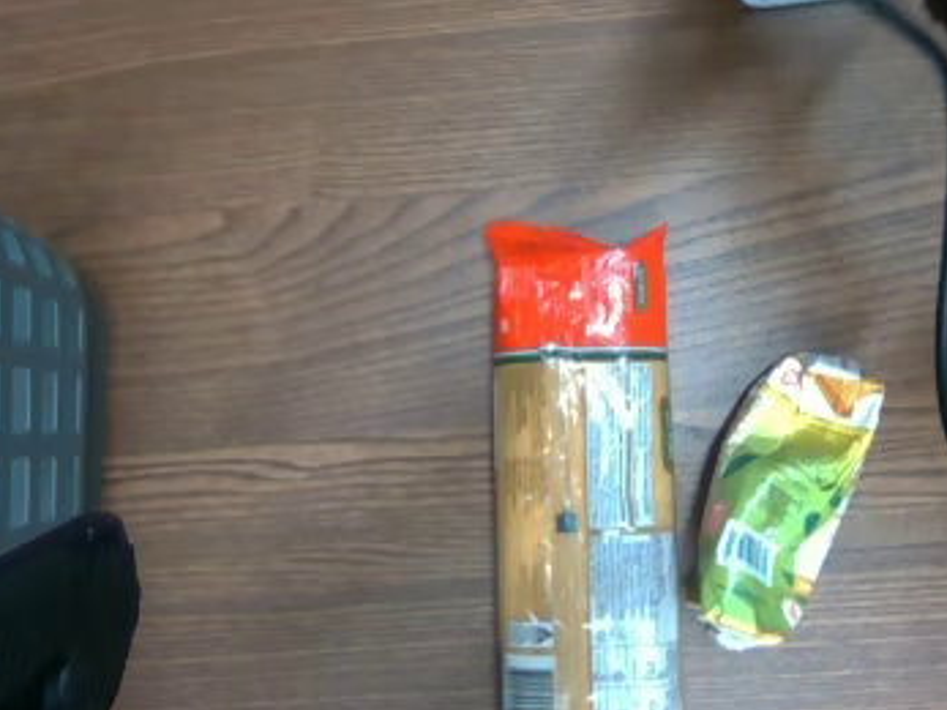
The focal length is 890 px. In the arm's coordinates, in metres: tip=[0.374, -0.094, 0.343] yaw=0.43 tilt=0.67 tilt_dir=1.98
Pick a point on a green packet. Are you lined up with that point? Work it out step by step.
Green packet: pixel (803, 424)
Where the gripper would land, going straight down: (573, 476)
Gap right in the image ≈ 0.104 m
Gap up in the image ≈ 0.024 m
Image right, in the arm's axes = (cos(yaw), sin(yaw)) = (cos(0.43), sin(0.43)) = (0.909, 0.417)
Image up, in the arm's axes = (-sin(yaw), cos(yaw)) = (-0.417, 0.909)
Move = gap right * image right + gap up * image up = 0.104 * (0.909, 0.417) + 0.024 * (-0.417, 0.909) = (0.085, 0.065) m
Goal = tip + move = (0.374, -0.094) + (0.085, 0.065) = (0.459, -0.029) m
Distance to move = sqrt(0.085^2 + 0.065^2) = 0.107 m
Lined up (within 0.02 m)? 0.107 >= 0.02, so no
